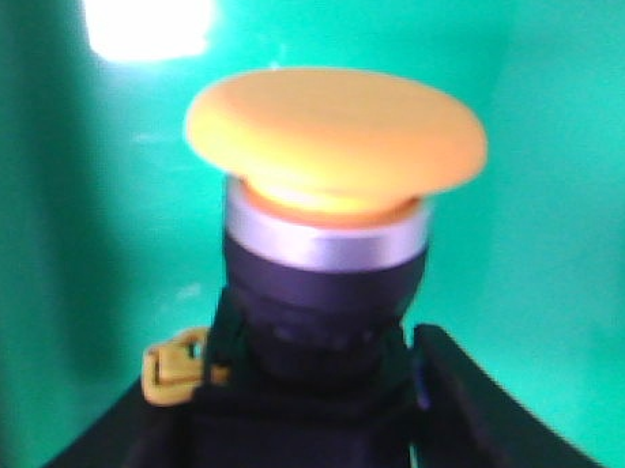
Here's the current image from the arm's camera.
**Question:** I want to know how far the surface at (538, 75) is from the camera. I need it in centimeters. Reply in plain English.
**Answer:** The surface at (538, 75) lies at roughly 17.1cm from the camera.

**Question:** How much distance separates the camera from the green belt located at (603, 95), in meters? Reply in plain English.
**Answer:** Along the camera's viewing axis, the green belt located at (603, 95) is 0.174m out.

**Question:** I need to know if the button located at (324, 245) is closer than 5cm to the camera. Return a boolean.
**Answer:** False

